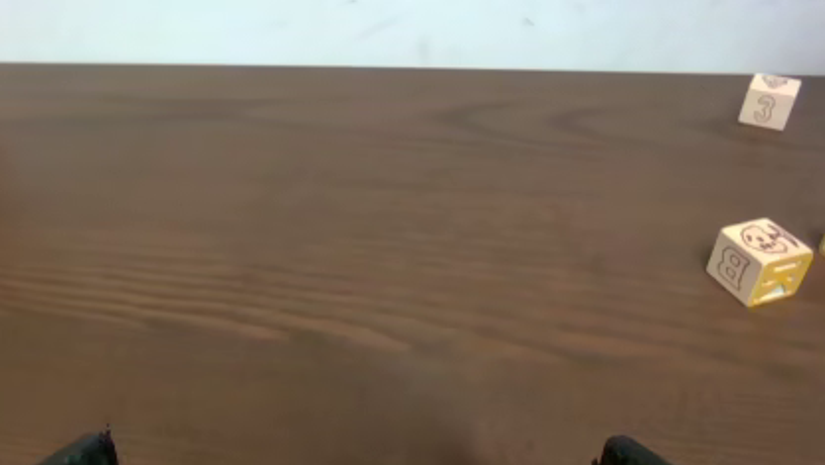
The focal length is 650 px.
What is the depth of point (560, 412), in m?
0.277
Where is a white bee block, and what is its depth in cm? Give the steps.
Pixel: (772, 90)
Edge pixels: (761, 126), (778, 75)
Apparent size = √((778 - 761)² + (126 - 75)²) = 54 px
Physical size ≈ 3.6 cm
Distance = focal length · physical size / apparent size = 650 · 3.6 / 54 = 43.3 cm
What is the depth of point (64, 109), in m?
0.556
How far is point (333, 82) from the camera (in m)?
0.572
